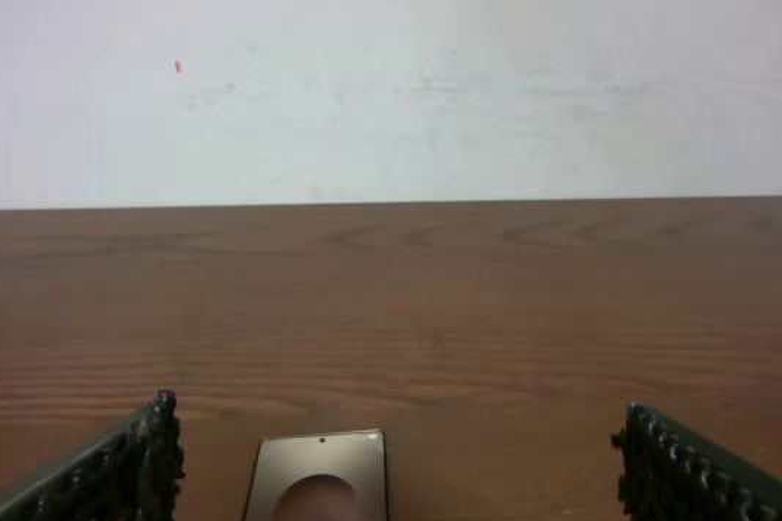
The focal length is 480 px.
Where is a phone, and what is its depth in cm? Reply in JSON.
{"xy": [320, 472], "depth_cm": 27.2}
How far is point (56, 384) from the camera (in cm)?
33.0
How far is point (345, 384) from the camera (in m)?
0.340
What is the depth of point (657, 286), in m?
0.465
